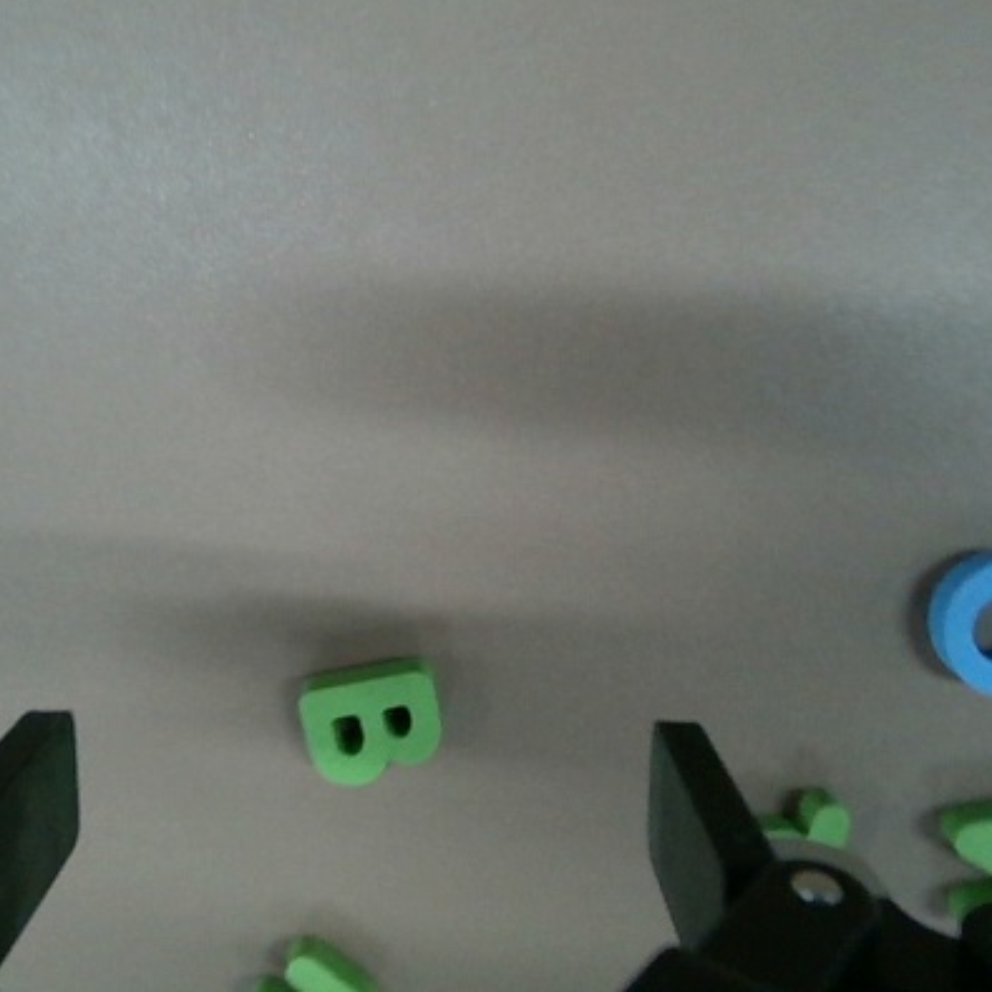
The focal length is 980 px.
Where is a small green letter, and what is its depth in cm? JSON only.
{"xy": [371, 716], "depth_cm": 22.6}
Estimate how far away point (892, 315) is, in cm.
21.9
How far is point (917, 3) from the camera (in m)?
0.21
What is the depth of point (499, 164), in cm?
21.5
